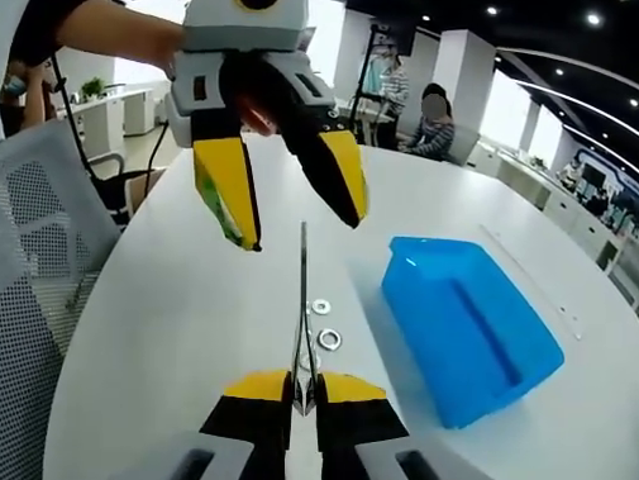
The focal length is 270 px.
Input: Which is at a greater distance from the camera, the point at (275, 141) or the washers at (330, 340)?
Output: point at (275, 141)
Input: From this vantage point, how far off is the point at (105, 353)? (in inches) Roughly is fine. Number only.
Output: 5
Input: What's the depth to the point at (444, 76)? (in inches) Roughly is fine. Number only.
Output: 136
Input: The point at (104, 388) — depth? (in inches) Roughly is fine. Number only.
Output: 4
Input: Check: the point at (338, 27) nearer than 70in to camera? Return a boolean.
Output: False
